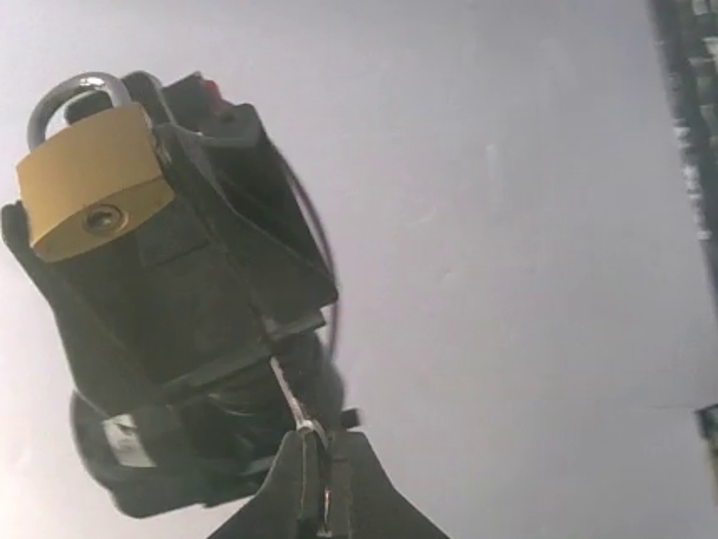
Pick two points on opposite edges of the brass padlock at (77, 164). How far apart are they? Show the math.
True span ≈ 3.6 cm
Endpoints: (18, 185), (153, 139)
Span in the image = sqrt((153 - 18)^2 + (185 - 139)^2) = 143 px
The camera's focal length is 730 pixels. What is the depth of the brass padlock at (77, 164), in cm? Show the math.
Depth = focal length * true span / span in the image = 730 * 3.6 / 143 = 18.4 cm
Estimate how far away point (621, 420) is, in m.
0.685
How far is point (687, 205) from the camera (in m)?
0.645
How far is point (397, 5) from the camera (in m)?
0.633
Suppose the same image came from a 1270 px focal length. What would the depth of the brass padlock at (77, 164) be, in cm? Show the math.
Depth = focal length * true span / span in the image = 1270 * 3.6 / 143 = 32.0 cm
